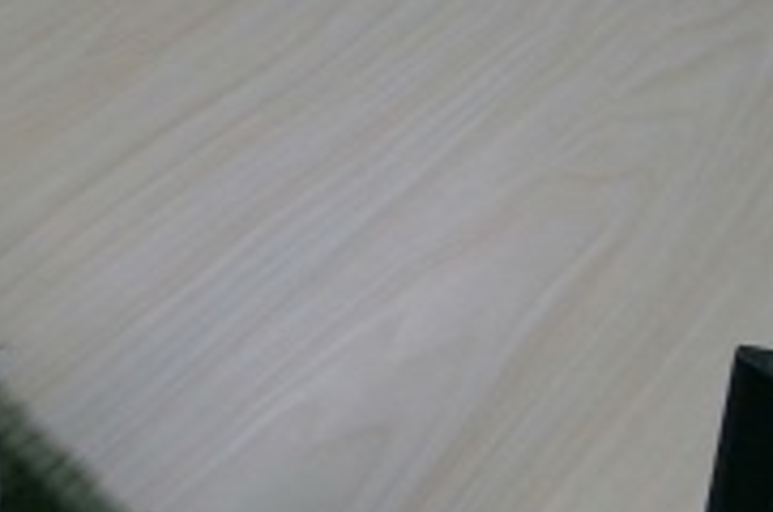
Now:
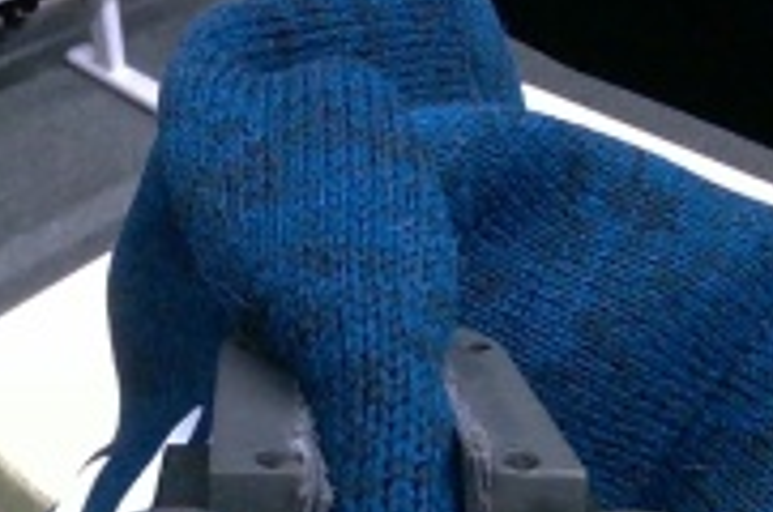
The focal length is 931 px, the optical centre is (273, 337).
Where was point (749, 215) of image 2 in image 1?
moved
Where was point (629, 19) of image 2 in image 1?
out of view
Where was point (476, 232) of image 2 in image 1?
out of view
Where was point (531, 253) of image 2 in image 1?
out of view
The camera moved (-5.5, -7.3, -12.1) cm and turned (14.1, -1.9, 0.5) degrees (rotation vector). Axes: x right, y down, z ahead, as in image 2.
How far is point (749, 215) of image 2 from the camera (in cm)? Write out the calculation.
Same point in image 1: it moved, so can't triangulate
Depth by eye ~ 12.7 cm
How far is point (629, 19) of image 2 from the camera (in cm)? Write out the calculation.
Same point in image 1: out of view, so can't triangulate
Depth by eye ~ 139.9 cm
